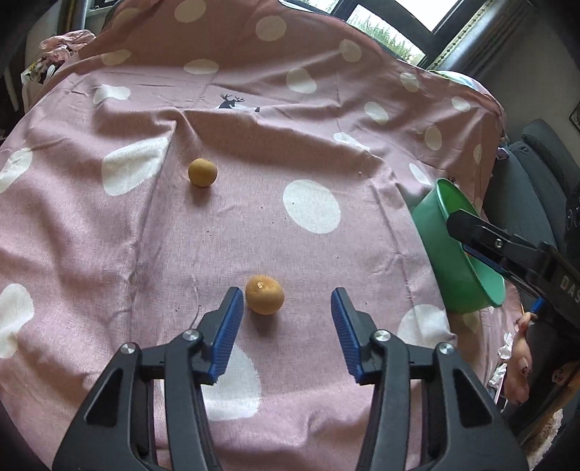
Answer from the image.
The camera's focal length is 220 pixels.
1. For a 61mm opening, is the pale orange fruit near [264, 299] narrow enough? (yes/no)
Yes
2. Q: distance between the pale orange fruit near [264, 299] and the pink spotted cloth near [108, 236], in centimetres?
11.5cm
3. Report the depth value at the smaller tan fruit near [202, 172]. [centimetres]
17.4cm
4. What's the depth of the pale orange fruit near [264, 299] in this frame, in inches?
5.5in
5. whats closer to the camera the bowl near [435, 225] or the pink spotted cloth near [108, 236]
The pink spotted cloth
